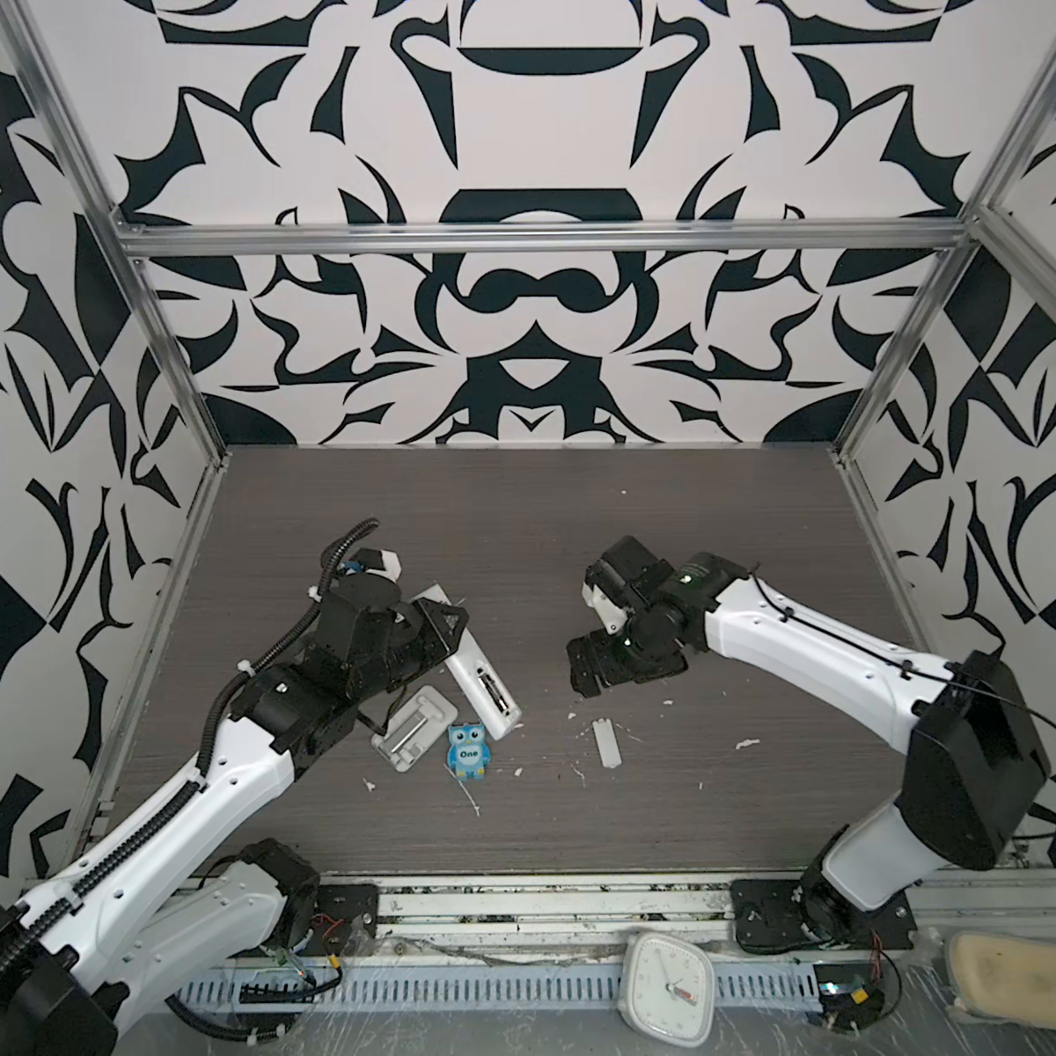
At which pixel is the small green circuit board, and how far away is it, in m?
(852, 995), 0.710 m
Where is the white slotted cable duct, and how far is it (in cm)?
(541, 987), 71.5 cm
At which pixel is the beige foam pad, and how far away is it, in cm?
(1009, 978), 67.8 cm
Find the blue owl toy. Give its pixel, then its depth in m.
(469, 752), 0.857 m
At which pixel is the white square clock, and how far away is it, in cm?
(668, 988), 68.2 cm
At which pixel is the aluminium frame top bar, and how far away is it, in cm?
(128, 237), 93.6 cm
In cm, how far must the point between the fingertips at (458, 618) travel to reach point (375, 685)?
17.7
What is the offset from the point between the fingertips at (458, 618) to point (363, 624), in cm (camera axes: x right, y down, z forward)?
-6.9, -2.6, -20.3
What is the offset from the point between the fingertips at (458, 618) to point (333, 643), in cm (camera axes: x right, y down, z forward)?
-9.3, -1.0, -21.0
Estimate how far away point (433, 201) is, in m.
0.929
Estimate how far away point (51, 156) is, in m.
0.844
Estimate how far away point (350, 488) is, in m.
1.218
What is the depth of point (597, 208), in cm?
93.6
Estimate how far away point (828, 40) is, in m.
0.778
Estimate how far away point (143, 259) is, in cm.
97.6
